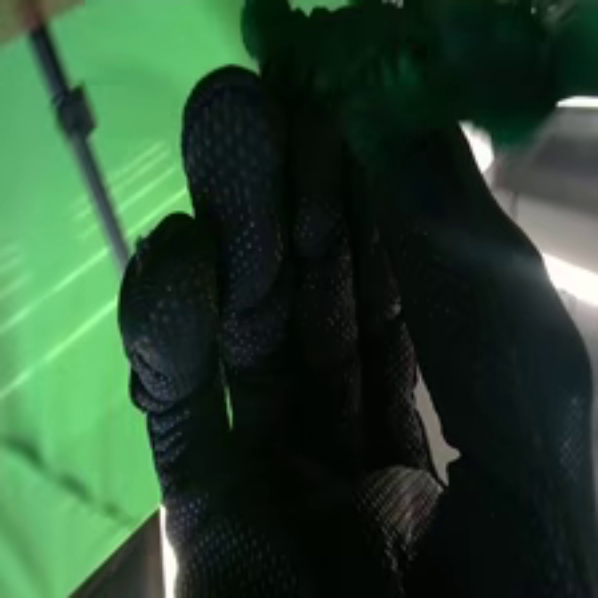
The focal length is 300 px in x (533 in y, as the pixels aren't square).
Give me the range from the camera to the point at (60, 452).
1152 mm.

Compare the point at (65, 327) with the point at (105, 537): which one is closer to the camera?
The point at (65, 327).

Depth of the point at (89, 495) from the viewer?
1239 mm.

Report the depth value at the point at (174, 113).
1175 mm.

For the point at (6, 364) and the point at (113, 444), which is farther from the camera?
The point at (113, 444).

